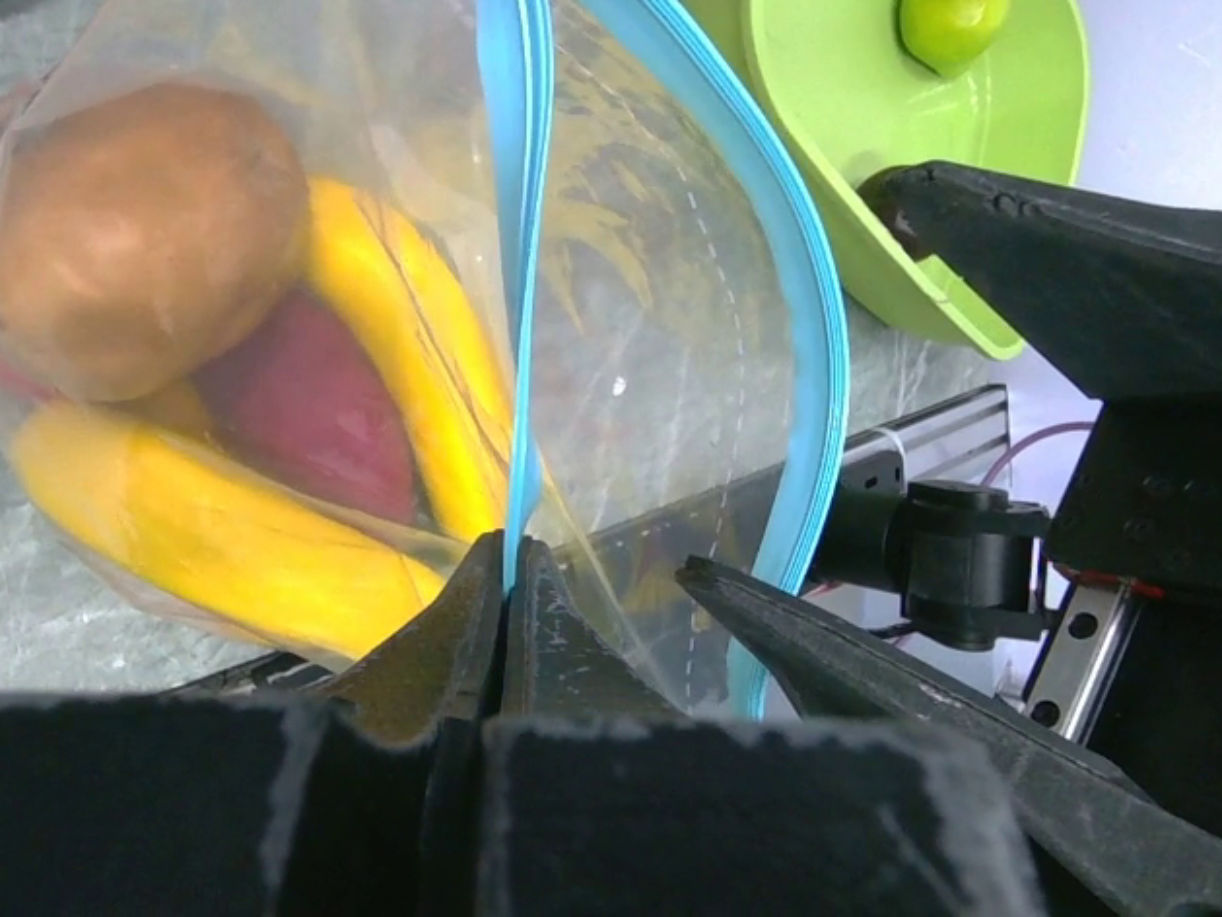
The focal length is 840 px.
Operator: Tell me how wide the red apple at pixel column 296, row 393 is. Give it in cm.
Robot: 4.1 cm
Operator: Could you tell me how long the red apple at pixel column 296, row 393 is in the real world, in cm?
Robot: 6.8 cm
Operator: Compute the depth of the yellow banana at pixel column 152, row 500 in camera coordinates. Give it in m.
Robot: 0.215 m
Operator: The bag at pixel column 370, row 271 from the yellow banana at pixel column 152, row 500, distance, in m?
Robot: 0.087 m
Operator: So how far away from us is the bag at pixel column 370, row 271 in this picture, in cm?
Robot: 24.3 cm
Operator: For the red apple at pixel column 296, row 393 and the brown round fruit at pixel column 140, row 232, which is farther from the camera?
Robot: the red apple
